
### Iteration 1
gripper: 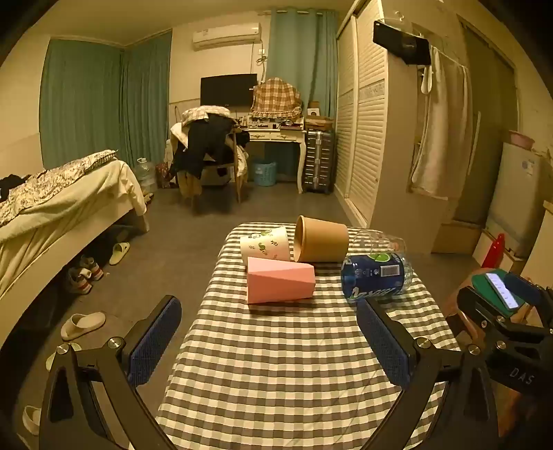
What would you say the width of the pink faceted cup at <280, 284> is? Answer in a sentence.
The estimated width of the pink faceted cup at <280, 284> is 0.06 m.

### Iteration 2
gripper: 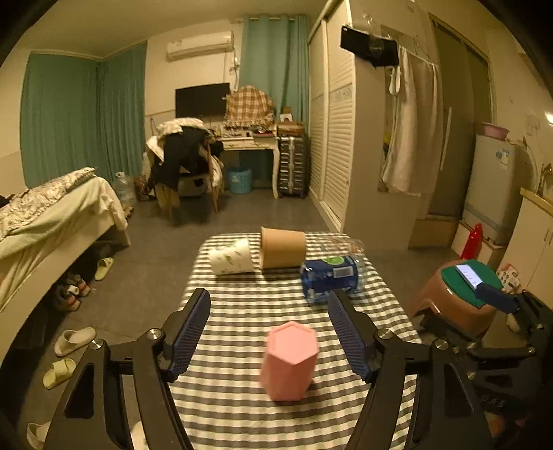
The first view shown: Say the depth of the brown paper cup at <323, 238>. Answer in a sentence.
Relative to the camera, the brown paper cup at <323, 238> sits at a depth of 0.36 m.
